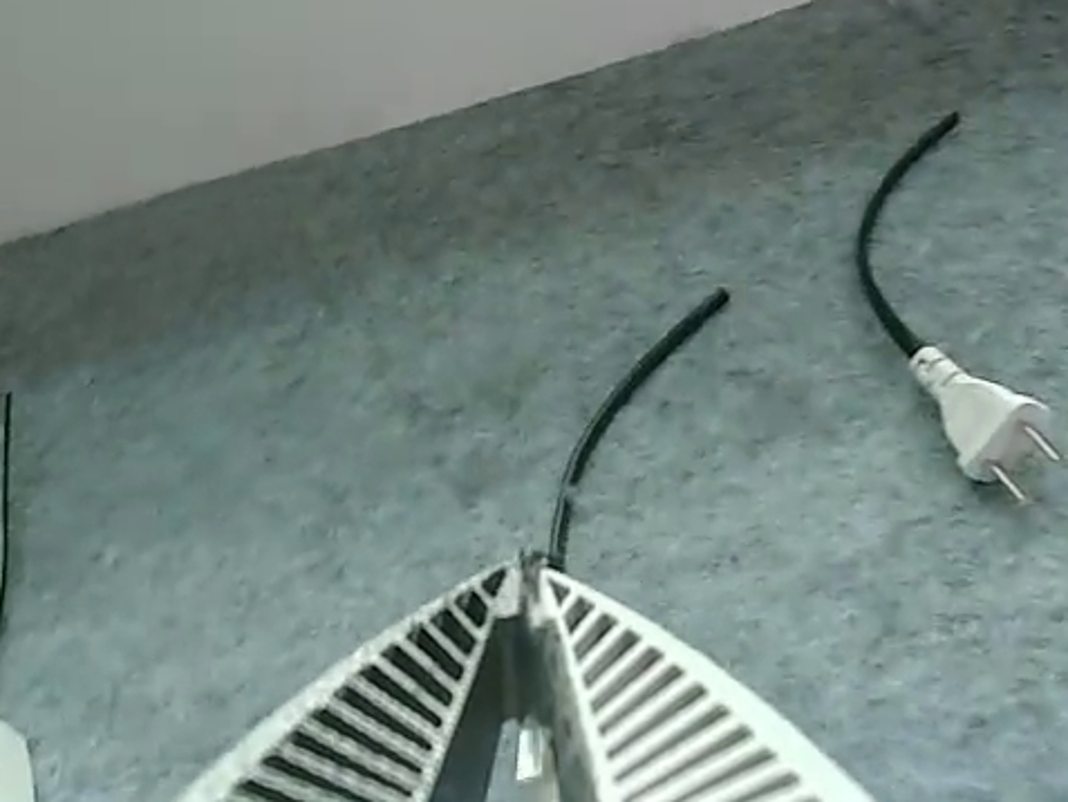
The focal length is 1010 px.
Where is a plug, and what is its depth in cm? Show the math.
Location: (995, 429)
Endpoints: (958, 461), (997, 386)
Apparent span = √((997 - 958)² + (461 - 386)²) = 85 px
Actual span ≈ 2.1 cm
Depth = focal length × actual span / apparent span = 1010 × 2.1 / 85 = 25.0 cm
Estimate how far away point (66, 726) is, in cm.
29.0
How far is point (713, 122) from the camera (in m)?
0.39
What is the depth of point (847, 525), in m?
0.26
